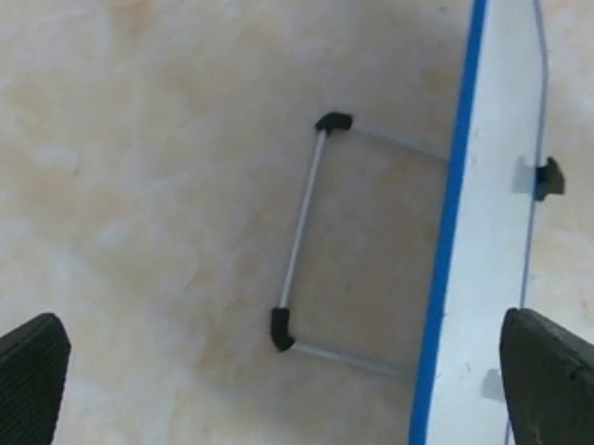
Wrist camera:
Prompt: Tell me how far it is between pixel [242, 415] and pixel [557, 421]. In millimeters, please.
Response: 319

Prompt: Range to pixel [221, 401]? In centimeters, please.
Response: 41.6

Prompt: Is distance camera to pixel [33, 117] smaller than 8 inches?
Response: no

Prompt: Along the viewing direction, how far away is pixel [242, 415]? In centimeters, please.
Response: 41.8

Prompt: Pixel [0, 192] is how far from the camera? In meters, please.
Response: 0.412

